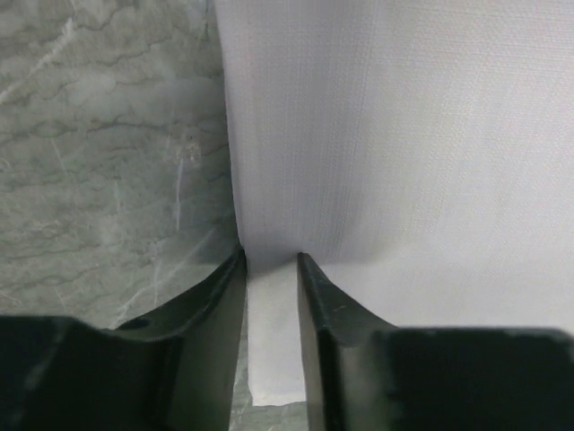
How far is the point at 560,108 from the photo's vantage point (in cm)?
12.2

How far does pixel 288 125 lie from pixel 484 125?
0.070 m

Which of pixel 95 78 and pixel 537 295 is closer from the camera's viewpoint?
pixel 95 78

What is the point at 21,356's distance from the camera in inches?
1.32

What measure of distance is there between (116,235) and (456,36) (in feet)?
0.466

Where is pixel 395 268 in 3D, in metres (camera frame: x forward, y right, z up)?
(0.159, 0.050, -0.023)

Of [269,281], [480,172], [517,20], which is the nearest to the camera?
[517,20]

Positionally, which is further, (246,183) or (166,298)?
(166,298)

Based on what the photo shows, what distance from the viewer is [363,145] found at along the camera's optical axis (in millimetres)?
126

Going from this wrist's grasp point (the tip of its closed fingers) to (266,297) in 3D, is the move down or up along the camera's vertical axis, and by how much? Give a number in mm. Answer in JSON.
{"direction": "down", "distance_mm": 20}

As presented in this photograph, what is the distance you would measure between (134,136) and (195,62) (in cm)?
3.4

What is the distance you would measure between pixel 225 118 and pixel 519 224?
5.10 inches

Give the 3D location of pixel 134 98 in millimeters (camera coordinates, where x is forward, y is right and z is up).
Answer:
(114, -49, 39)

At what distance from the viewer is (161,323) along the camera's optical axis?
7.4 centimetres

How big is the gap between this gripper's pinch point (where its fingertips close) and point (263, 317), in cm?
4.0

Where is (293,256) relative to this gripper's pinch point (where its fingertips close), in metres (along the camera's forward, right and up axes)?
(0.003, 0.009, 0.001)

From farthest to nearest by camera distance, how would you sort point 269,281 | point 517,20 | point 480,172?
1. point 269,281
2. point 480,172
3. point 517,20

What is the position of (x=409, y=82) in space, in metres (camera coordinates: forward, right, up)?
(0.115, 0.041, 0.045)

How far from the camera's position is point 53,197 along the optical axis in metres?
0.132

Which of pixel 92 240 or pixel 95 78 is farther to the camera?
pixel 92 240

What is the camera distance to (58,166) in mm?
125

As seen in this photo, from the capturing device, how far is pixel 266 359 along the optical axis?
19.3 centimetres

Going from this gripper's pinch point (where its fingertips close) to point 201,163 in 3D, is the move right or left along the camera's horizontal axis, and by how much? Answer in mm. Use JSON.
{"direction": "left", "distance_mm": 25}

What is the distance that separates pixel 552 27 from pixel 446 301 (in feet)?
0.394

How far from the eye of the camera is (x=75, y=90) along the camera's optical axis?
0.365ft

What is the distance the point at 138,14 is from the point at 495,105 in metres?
0.119

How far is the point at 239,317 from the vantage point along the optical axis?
0.147m
